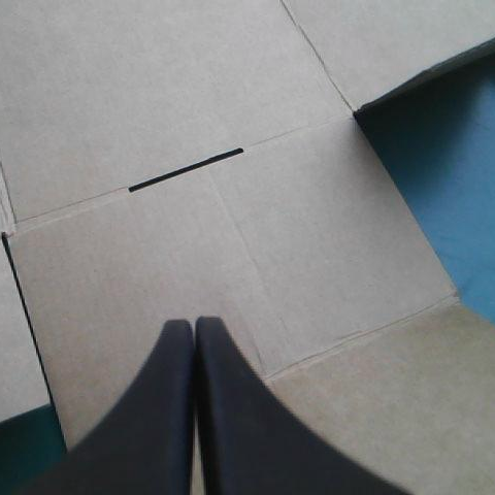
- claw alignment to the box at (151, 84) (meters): left: 0.02, then up: 0.05
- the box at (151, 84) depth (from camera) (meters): 0.26
